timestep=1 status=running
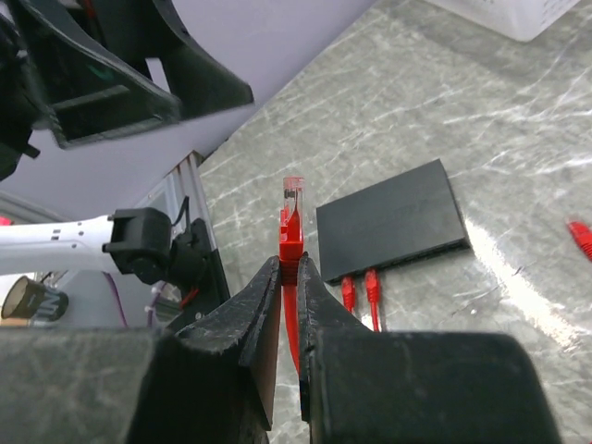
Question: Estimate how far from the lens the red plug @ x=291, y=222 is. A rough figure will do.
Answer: 134 millimeters.

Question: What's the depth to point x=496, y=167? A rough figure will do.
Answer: About 377 millimeters.

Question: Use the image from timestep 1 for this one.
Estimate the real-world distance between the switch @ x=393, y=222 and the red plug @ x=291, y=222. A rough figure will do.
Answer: I get 276 millimeters.

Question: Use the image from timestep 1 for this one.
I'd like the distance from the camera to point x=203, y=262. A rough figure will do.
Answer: Somewhere near 549 millimeters.

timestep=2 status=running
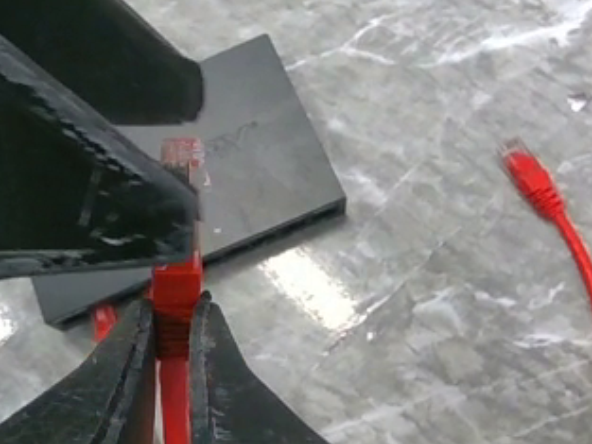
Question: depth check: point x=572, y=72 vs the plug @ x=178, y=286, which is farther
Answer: Point x=572, y=72 is deeper.

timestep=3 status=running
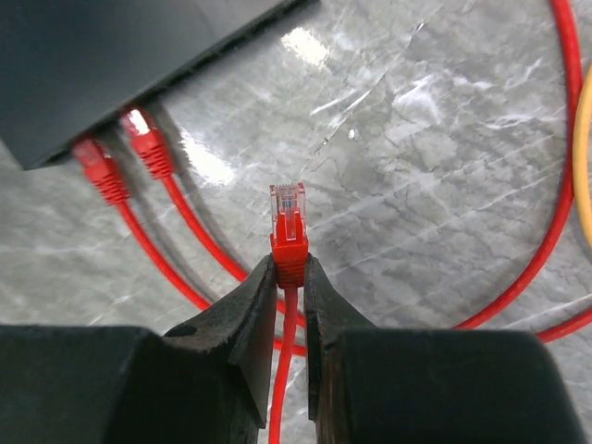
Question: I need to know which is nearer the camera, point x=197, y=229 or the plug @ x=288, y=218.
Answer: Should be the plug @ x=288, y=218.

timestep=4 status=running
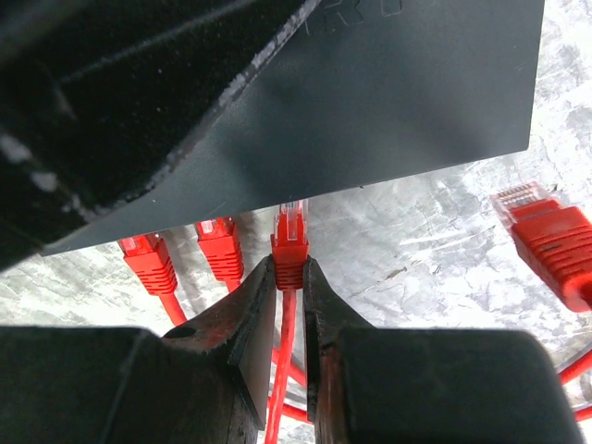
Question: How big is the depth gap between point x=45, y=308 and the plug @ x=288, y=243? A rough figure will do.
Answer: Estimated 36 millimeters.

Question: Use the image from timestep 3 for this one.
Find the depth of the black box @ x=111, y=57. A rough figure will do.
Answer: Depth: 154 millimeters.

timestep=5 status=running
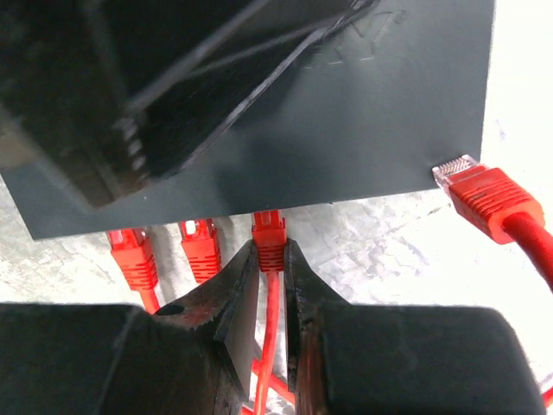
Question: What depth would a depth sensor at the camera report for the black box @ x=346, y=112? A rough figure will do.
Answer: The camera is 108 millimeters from the black box @ x=346, y=112.

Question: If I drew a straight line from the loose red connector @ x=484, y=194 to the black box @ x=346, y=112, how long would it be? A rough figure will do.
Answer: approx 48 millimeters

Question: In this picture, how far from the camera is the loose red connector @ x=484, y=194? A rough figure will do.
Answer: The loose red connector @ x=484, y=194 sits about 81 millimeters away.

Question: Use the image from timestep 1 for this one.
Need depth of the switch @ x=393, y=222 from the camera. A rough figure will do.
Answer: Looks like 391 millimeters.

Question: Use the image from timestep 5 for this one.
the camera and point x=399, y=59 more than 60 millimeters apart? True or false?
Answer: true

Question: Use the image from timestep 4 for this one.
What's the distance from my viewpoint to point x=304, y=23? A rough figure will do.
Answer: Point x=304, y=23 sits about 85 millimeters away.

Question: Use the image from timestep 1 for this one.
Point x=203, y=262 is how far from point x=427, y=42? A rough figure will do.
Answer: approx 457 millimeters

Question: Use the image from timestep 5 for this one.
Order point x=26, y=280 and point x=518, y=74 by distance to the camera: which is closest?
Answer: Point x=518, y=74, I think.

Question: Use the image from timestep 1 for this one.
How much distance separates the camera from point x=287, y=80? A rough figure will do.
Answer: The depth is 723 millimeters.

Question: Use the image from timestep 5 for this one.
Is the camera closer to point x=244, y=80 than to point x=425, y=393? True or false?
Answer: false

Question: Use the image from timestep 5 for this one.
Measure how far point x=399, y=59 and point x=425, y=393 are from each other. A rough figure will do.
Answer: Around 97 millimeters, point to point.

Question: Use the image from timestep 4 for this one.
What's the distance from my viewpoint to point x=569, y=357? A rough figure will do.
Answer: 202 millimeters, roughly.

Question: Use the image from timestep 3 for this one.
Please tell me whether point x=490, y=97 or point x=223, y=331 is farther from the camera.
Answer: Point x=490, y=97, I'd say.

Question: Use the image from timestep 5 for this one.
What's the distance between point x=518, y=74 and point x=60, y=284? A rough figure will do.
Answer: I'd say 215 millimeters.

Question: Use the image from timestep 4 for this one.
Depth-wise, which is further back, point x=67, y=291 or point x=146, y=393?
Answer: The farther one is point x=67, y=291.

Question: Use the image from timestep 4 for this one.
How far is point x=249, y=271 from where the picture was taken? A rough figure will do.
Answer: That's 160 millimeters.

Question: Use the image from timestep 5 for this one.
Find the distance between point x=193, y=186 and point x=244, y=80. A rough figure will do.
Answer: About 58 millimeters, straight-line.

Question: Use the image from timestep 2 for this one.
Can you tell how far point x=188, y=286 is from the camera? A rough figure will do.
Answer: I'd estimate 136 millimeters.

